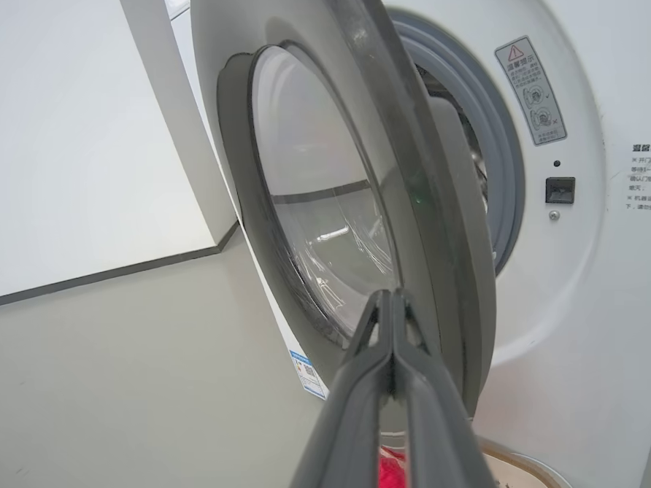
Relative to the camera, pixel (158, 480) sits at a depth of 69 cm.
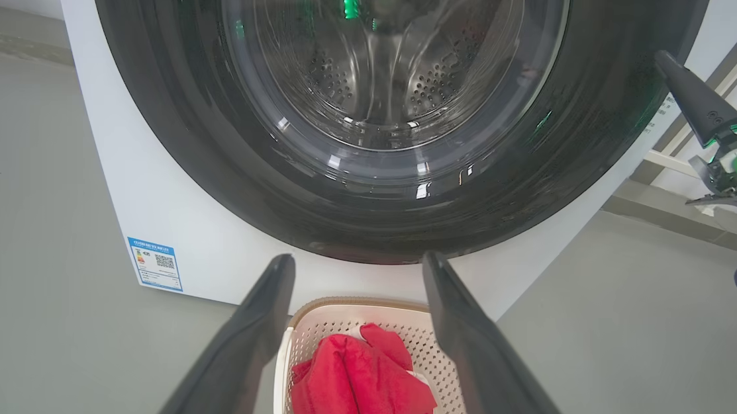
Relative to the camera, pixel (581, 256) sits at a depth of 98 cm.
